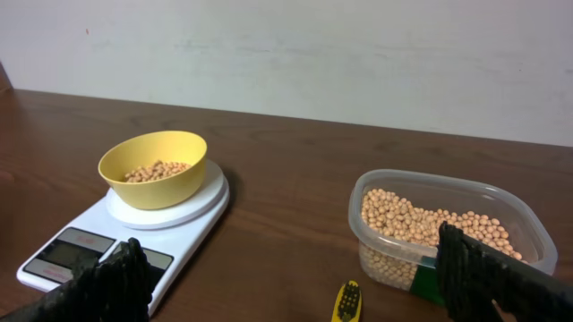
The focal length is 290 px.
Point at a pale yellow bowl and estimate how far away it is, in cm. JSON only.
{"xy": [167, 146], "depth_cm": 38.6}
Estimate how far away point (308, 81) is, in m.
0.60
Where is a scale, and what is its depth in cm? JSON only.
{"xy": [170, 229], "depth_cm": 31.8}
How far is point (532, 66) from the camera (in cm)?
47.6
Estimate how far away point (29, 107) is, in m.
0.72
